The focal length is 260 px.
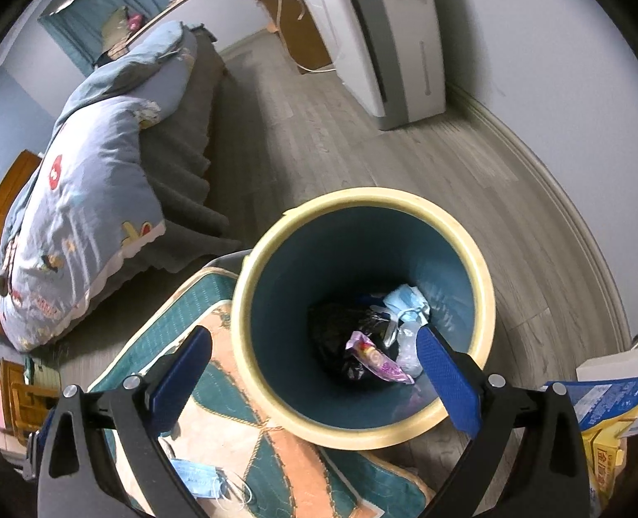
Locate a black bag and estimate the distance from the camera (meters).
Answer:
[338,335], 0.383 meters

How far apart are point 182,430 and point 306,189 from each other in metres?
0.601

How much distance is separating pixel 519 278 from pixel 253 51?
230.1 centimetres

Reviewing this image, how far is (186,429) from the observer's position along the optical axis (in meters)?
0.255

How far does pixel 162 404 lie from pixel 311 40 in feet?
4.135

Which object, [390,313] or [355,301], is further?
[355,301]

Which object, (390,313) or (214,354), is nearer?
(214,354)

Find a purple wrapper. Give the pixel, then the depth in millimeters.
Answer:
(379, 361), 339 millimeters

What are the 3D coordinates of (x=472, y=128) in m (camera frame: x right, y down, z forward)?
(0.439, -0.372, 0.562)

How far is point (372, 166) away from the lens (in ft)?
2.025

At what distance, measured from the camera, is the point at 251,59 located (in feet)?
4.692

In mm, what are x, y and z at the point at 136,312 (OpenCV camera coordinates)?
(-634, 187, 710)

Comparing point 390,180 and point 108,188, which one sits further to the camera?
point 390,180

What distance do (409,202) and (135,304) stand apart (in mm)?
908

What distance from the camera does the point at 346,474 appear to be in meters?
0.203

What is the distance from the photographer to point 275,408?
20.4 cm

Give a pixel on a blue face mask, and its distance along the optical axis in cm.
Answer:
(409,302), 39.2 cm

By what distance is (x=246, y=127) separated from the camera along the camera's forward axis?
0.916m

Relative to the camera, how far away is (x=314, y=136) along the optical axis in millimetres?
742

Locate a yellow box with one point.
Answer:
(602, 456)

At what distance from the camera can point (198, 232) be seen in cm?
51.2
